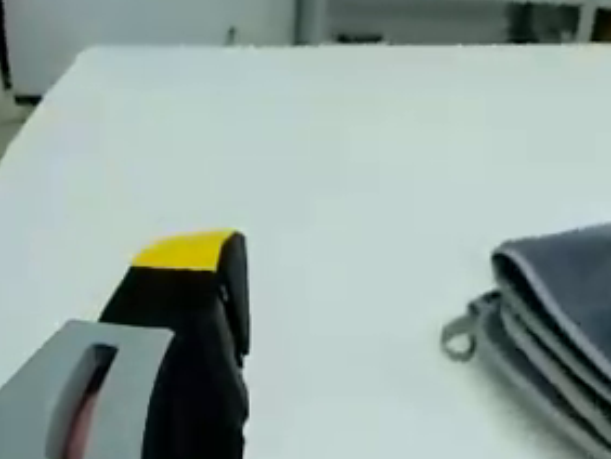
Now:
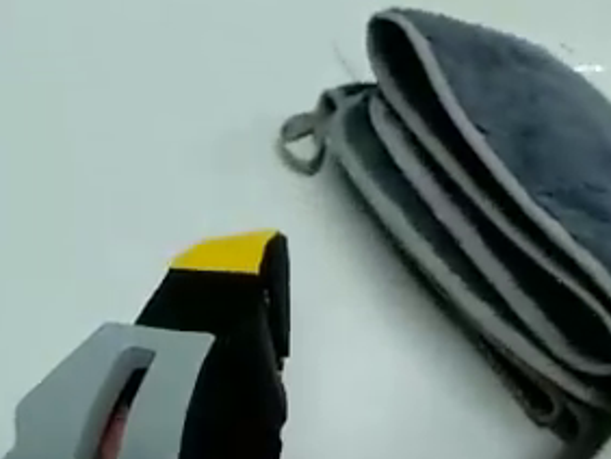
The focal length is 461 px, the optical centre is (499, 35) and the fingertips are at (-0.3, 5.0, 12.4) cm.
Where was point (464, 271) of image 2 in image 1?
[573, 417]
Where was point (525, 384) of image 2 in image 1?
out of view
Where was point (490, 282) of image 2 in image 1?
[590, 422]
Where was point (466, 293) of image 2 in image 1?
[577, 430]
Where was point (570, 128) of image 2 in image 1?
out of view
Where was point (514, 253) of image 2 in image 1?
[603, 403]
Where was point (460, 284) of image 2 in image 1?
[572, 425]
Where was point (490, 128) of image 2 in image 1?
[583, 319]
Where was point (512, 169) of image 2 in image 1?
[598, 346]
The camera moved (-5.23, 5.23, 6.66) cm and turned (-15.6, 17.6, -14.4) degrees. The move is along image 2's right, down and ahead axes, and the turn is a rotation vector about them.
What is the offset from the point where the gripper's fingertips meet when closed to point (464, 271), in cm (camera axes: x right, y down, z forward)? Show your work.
In image 1: (573, 417)
Lens distortion: large, but it mostly cancels out here
Corrected for the turn = (573, 417) rotated by (15.6, -17.6, 14.4) degrees = (360, 237)
Shift in x = 360 - 464 = -104 px
Pixels from centre = 360 - 499 = -139 px
Depth = (focal length * move right - pixels from centre * move ahead) / shift = (461 * (-5.23) - (-139) * 6.66) / (-104) = (-2411.03 - (-925.74)) / (-104) = -1485.29 / (-104) = 14.3 cm
Right of the camera: about -1.2 cm
Down from the camera: about 8.2 cm
Offset = (right, down, depth) - fingertips = (-1.2, 8.2, 14.3) - (-0.3, 5.0, 12.4) = (-0.9, 3.2, 1.9) cm
Would the fingertips close on that exact spot? no
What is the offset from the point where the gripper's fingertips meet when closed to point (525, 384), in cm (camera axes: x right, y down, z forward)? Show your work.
In image 1: out of view, so can't triangulate
Estimated depth: about 13.1 cm
Right of the camera: about 0.9 cm
Down from the camera: about 12.6 cm
Offset = (right, down, depth) - fingertips = (0.9, 12.6, 13.1) - (-0.3, 5.0, 12.4) = (1.2, 7.6, 0.7) cm
Would the fingertips close on that exact spot? no
